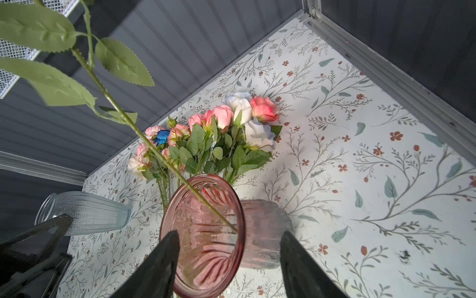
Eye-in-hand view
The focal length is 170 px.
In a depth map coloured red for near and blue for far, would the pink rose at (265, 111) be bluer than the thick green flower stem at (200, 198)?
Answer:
yes
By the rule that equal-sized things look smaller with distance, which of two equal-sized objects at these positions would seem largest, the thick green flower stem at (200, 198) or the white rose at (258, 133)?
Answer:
the thick green flower stem
